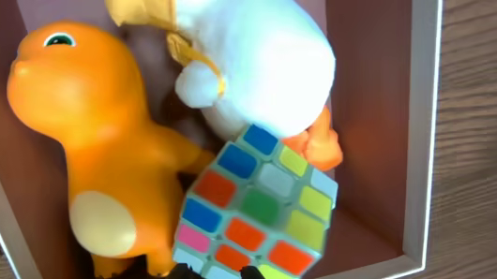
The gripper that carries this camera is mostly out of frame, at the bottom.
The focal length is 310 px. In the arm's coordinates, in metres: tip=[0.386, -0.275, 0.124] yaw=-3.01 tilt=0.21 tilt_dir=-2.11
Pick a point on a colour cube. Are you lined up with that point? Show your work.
Colour cube: pixel (255, 220)
Spot straight below the gripper: (203, 219)
Offset right in the picture ≈ 0.022 m
Offset up in the picture ≈ 0.001 m
Picture right, in the arm's axes = (cos(yaw), sin(yaw)) = (cos(-3.01), sin(-3.01)) = (-0.991, -0.131)
Picture up, in the arm's axes = (-sin(yaw), cos(yaw)) = (0.131, -0.991)
Move = offset right × picture right + offset up × picture up = 0.022 × (-0.991, -0.131) + 0.001 × (0.131, -0.991) = (-0.022, -0.004) m
Target = tip + move = (0.386, -0.275) + (-0.022, -0.004) = (0.364, -0.279) m
Distance to move = √((-0.022)² + (-0.004)²) = 0.022 m
Lined up (within 0.02 m)? 0.022 ≥ 0.02, so no
